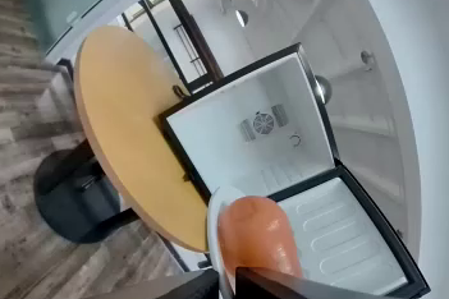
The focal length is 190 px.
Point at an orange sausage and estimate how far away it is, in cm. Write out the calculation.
Position in the image: (255, 230)
Edges: (219, 237), (293, 237)
Span in pixels = 293 − 219 = 74 px
True span ≈ 4.6 cm
Depth = focal length × true span / span in pixels = 190 × 4.6 / 74 = 11.8 cm
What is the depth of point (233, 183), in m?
0.836
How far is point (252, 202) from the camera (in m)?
0.115
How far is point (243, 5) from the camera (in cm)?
356.3
